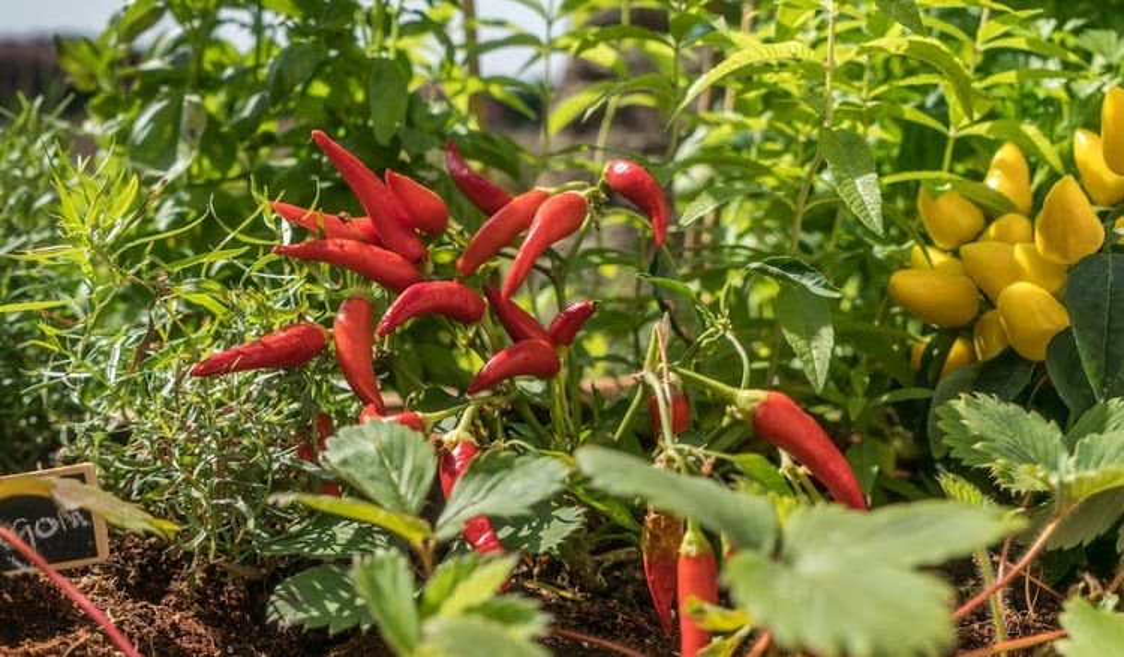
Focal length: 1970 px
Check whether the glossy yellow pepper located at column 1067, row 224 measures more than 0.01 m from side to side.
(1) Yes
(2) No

(1) Yes

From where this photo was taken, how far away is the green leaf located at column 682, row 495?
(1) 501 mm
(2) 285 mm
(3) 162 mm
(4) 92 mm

(1) 501 mm

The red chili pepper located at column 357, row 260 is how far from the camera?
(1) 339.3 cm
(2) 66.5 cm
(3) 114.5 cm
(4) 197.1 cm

(2) 66.5 cm

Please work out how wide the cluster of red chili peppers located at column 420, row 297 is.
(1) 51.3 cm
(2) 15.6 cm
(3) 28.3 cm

(2) 15.6 cm

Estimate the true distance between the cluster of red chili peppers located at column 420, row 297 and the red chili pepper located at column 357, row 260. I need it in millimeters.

25 mm

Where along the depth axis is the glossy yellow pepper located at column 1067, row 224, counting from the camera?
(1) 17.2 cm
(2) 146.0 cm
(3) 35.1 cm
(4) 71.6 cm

(4) 71.6 cm

